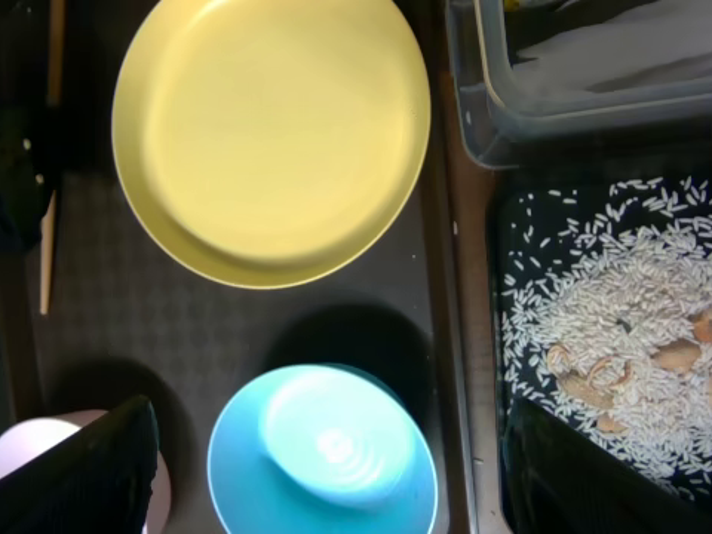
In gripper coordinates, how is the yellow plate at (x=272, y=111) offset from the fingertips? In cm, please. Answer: It's 3.2 cm to the left, 3.6 cm up and 22.1 cm forward.
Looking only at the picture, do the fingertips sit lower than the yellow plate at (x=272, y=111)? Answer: Yes.
